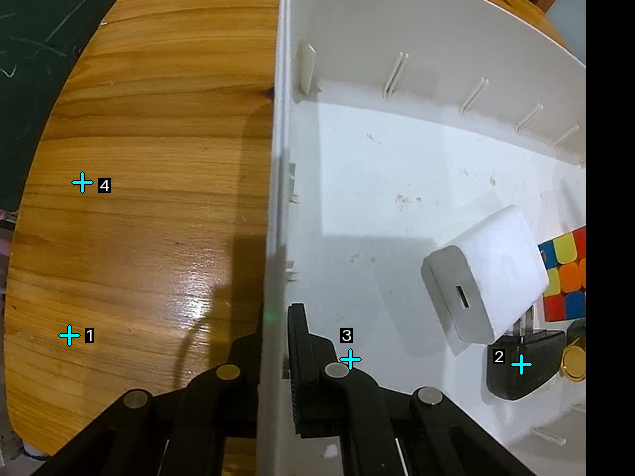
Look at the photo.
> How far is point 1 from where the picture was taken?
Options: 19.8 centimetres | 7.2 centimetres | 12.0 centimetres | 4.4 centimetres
12.0 centimetres
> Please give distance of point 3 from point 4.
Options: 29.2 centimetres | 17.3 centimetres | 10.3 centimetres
17.3 centimetres
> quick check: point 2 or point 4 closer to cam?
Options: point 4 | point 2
point 2
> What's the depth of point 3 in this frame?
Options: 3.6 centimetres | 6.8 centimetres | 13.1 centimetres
13.1 centimetres
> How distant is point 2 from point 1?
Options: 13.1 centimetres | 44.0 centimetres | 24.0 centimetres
24.0 centimetres
